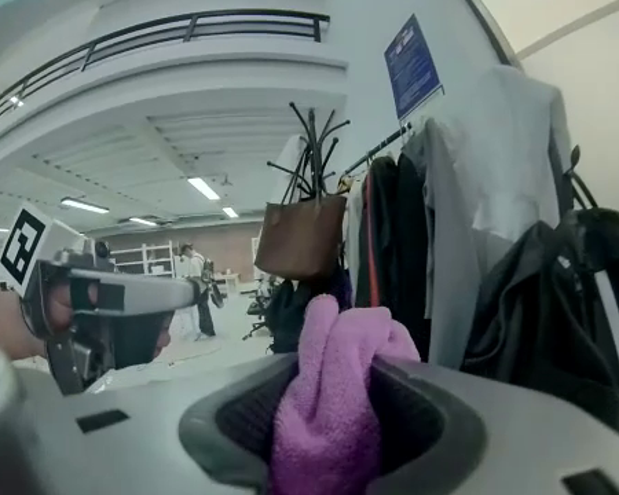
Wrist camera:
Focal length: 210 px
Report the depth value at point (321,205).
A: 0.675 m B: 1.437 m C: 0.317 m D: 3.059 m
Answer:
A: 0.675 m
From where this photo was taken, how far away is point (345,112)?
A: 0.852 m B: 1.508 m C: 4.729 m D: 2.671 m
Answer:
B: 1.508 m
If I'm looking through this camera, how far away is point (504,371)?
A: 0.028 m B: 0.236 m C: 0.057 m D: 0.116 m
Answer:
B: 0.236 m
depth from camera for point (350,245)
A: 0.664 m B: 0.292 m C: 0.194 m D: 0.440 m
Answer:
A: 0.664 m
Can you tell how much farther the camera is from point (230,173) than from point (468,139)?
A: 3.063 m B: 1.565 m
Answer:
A: 3.063 m
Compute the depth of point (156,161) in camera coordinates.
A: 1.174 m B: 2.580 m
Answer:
B: 2.580 m
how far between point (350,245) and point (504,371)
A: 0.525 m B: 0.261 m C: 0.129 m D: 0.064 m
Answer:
A: 0.525 m
